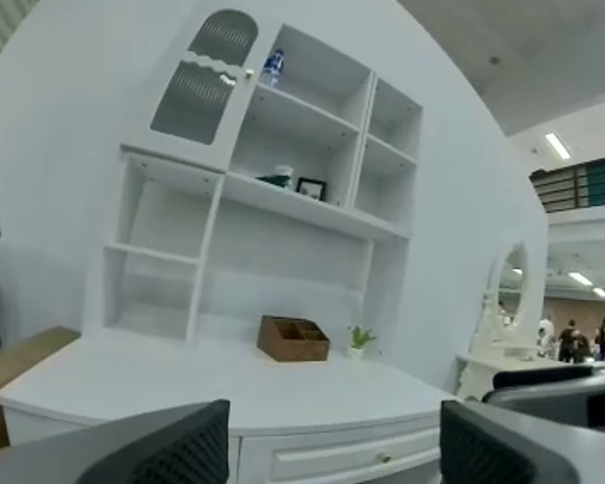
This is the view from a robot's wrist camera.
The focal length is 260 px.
**is the camera less than 3 m away from the spot at column 535, row 208
Yes or no?**
Yes

**i need the depth for the spot at column 297, row 222
(Unit: meters) Roughly is fine.**
1.1 m from the camera.

**Length of the straight line joining the spot at column 535, row 208 and the spot at column 355, row 478, in meters? Roughly is fine.**
~2.5 m

**Check whether the distance from the camera to the spot at column 515, row 172 is below 3 m. Yes or no?**
Yes

**The spot at column 515, row 324 from the spot at column 493, row 121, distance, in meters? Roughly is fine.**
approx 1.6 m

**How much is the distance from the spot at column 297, row 222 to the spot at column 515, row 172, in meters? Roughly is fine.**
1.9 m or so.

